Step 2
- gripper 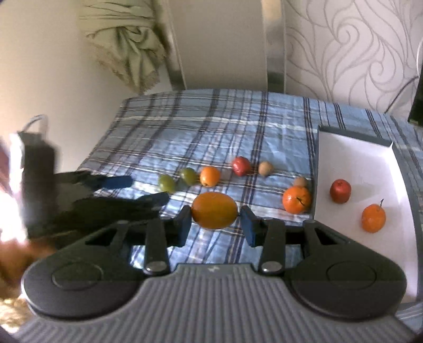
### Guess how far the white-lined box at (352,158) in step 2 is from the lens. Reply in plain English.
As far as I can tell, the white-lined box at (352,158) in step 2 is 301mm from the camera.

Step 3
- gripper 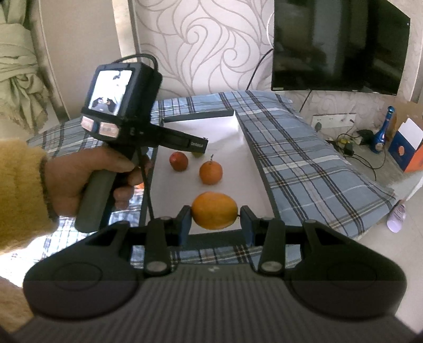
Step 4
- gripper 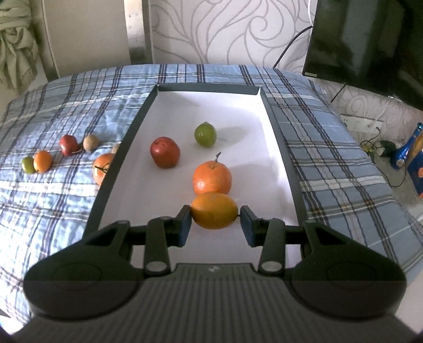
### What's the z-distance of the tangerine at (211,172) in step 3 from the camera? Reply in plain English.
The picture puts the tangerine at (211,172) in step 3 at a depth of 307mm.

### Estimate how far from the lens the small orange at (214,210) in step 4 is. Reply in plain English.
The estimated depth of the small orange at (214,210) in step 4 from the camera is 132mm.

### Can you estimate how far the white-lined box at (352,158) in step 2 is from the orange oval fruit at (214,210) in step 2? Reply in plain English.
The actual distance between the orange oval fruit at (214,210) in step 2 and the white-lined box at (352,158) in step 2 is close to 309mm.

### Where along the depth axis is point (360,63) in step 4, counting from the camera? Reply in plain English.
The depth of point (360,63) in step 4 is 452mm.

